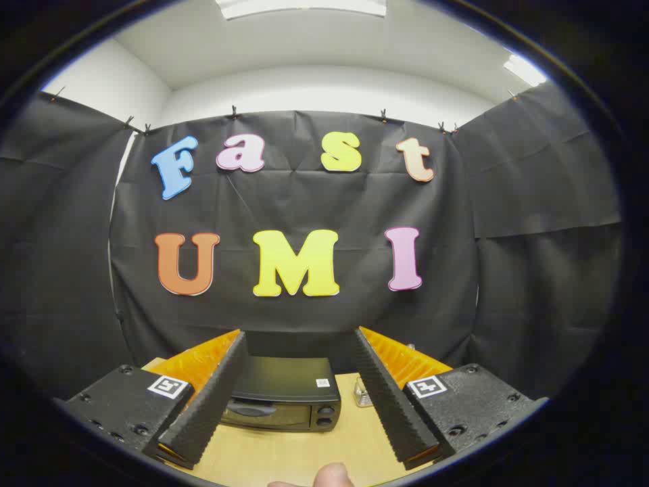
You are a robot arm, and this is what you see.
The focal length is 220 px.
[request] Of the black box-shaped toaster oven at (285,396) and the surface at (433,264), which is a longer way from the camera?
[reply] surface at (433,264)
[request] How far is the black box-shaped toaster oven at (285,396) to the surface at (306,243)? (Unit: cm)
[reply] 69
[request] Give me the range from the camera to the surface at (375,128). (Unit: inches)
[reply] 43
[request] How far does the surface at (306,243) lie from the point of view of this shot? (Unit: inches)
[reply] 37
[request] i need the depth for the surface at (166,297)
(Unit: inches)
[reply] 32
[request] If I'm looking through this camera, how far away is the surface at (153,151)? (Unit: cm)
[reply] 93
